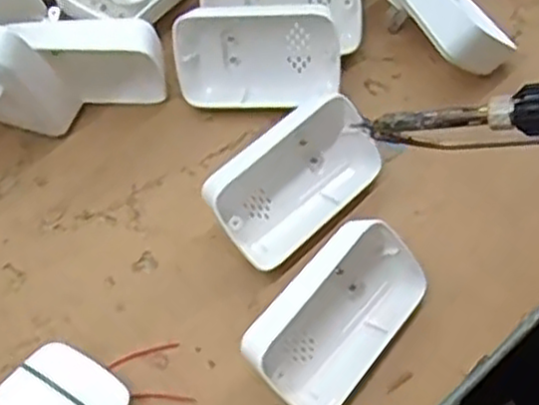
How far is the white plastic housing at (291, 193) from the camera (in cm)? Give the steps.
Edge pixels: (223, 232), (361, 118)
Actual span ~ 9.8 cm
Span in pixels = sqrt((361 - 223)**2 + (232 - 118)**2) = 179 px
Focal length ~ 770 px
Distance from the camera = focal length * actual span / span in pixels = 770 * 9.8 / 179 = 42.2 cm
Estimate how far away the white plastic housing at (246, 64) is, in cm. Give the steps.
Edge pixels: (174, 57), (340, 57)
Actual span ~ 9.9 cm
Span in pixels = 340 - 174 = 166 px
Distance from the camera = focal length * actual span / span in pixels = 770 * 9.9 / 166 = 45.9 cm
